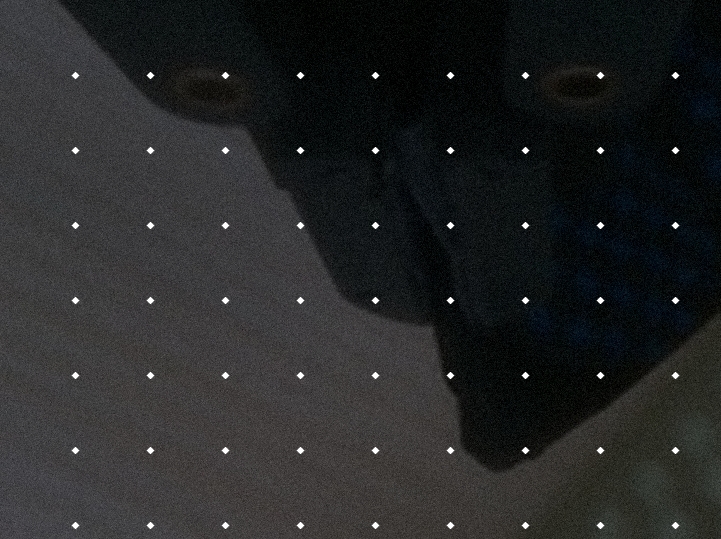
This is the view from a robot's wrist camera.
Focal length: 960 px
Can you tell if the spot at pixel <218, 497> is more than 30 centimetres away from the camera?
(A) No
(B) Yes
A

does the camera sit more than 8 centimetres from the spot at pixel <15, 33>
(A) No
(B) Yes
B

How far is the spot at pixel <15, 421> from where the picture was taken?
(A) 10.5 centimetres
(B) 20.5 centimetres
B

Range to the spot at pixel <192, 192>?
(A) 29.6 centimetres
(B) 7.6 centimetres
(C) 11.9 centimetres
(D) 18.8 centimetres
D

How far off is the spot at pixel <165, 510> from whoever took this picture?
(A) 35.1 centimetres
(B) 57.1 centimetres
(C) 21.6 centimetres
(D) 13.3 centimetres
C

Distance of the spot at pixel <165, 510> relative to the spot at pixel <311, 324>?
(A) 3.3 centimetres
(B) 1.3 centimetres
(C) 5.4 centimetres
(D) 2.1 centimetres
C

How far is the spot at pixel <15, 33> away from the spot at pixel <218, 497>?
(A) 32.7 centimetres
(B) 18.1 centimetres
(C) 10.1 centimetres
C

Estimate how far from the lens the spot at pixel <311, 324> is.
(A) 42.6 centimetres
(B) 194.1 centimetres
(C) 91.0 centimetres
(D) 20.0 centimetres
D

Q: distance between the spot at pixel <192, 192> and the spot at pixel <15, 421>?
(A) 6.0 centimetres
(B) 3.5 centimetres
A

